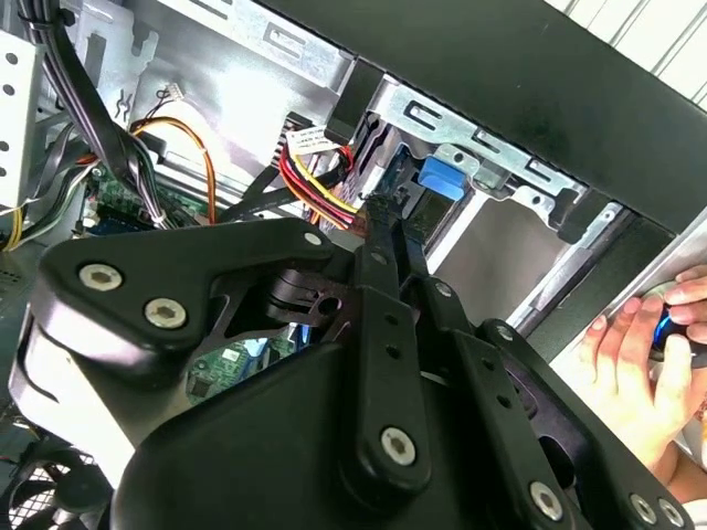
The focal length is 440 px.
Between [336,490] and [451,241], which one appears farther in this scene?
[451,241]

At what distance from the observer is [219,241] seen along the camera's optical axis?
0.306 ft

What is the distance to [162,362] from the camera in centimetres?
6.7

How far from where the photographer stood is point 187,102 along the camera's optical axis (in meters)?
0.292

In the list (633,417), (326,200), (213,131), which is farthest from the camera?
(633,417)

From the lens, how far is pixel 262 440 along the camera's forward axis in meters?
0.063

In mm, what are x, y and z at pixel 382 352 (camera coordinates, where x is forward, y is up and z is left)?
(81, -17, -6)

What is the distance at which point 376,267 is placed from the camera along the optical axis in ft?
0.373

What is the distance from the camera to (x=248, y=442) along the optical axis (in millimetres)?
62

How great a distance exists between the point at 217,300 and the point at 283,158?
0.096 metres

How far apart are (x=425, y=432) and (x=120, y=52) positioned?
0.795 ft

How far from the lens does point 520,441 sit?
75mm

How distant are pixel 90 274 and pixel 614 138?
5.86 inches

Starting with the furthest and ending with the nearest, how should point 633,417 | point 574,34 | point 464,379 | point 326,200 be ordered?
point 633,417 > point 326,200 > point 574,34 > point 464,379

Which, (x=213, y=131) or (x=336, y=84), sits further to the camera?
(x=213, y=131)

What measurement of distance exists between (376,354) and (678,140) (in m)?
0.129

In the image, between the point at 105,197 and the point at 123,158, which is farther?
the point at 105,197

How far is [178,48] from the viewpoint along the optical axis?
27.5cm

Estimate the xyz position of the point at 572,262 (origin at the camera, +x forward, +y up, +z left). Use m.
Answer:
(0.168, 0.000, -0.085)

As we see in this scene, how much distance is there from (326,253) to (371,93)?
0.056m

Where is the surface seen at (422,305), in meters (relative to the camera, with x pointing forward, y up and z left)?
(0.117, -0.011, -0.019)

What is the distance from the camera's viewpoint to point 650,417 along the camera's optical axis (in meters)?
0.380

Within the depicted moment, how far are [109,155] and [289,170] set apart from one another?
0.281ft
